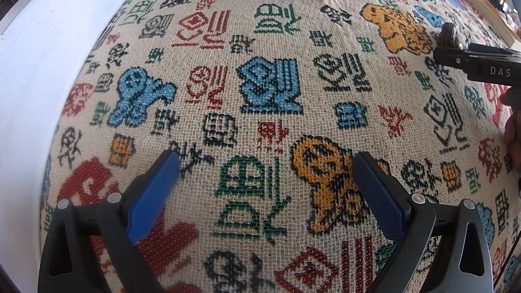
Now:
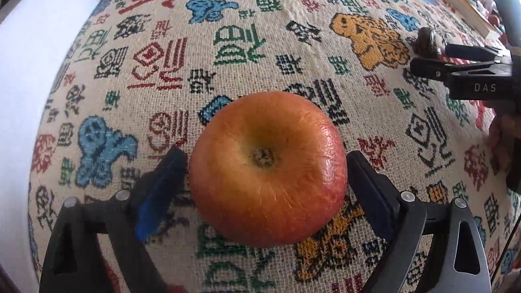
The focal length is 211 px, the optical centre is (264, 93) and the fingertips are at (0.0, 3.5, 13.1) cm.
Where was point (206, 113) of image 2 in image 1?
[244, 69]
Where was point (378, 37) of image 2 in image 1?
[403, 27]
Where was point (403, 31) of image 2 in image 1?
[428, 26]
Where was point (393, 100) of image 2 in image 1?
[413, 80]
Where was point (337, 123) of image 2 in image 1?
[360, 90]
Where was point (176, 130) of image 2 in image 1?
[215, 81]
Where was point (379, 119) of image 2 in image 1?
[399, 93]
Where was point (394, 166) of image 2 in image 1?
[410, 136]
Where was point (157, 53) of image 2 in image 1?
[202, 21]
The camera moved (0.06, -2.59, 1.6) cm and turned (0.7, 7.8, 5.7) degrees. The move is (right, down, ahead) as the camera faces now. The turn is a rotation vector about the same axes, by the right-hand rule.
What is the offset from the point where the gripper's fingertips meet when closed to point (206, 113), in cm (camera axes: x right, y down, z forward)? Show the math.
In image 1: (244, 69)
Lens distortion: small
With the camera's turn undone = (244, 69) rotated by (-0.7, -7.8, -5.7) degrees = (212, 75)
Disparity in y = 75 - 113 = -38 px
Pixels from centre = 75 - 93 = -18 px
Depth = (focal length * move down - pixels from centre * move ahead) / disparity = (211 * (-2.59) - (-18) * 1.6) / (-38) = (-546.49 - (-28.8)) / (-38) = -517.69 / (-38) = 13.6 cm
Right of the camera = (x - centre x) * depth / focal length = (206 - 264) * 13.6 / 211 = -3.7 cm
Down from the camera = (y - centre y) * depth / focal length = (113 - 93) * 13.6 / 211 = 1.3 cm
Offset = (right, down, depth) - fingertips = (-3.7, 1.3, 13.6) - (0.0, 3.5, 13.1) = (-3.7, -2.2, 0.5) cm
Is that point where the fingertips would close? no
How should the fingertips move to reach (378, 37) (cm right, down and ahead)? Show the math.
In image 1: (403, 27)
Lens distortion: too large to triangulate
Depth by eye: about 19.7 cm
Right of the camera: about 12.2 cm
Down from the camera: about -6.0 cm
Offset = (right, down, depth) - fingertips = (12.2, -6.0, 19.7) - (0.0, 3.5, 13.1) = (12.2, -9.5, 6.6) cm
Is that point where the fingertips would close? no
